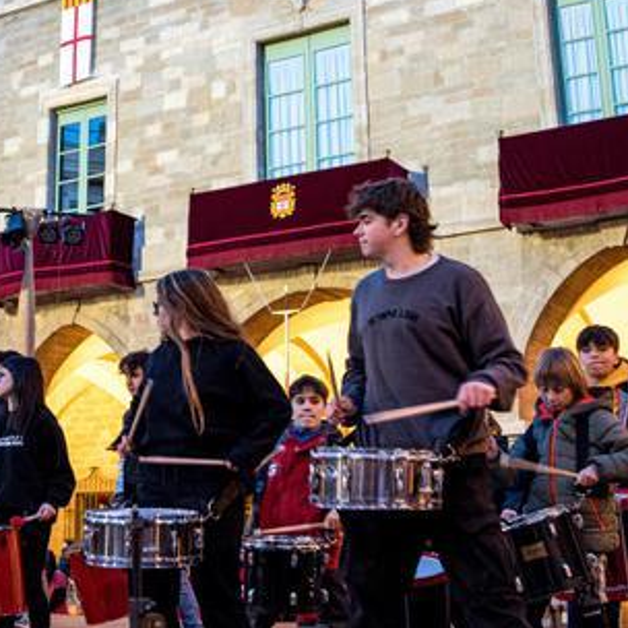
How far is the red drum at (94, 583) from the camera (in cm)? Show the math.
Edges: (85, 556), (85, 623)
True size ≈ 29.0 cm
Apparent size = 623 - 556 = 67 px
Focal length ≈ 1220 px
Distance = focal length × true size / apparent size = 1220 × 29.0 / 67 = 528.1 cm
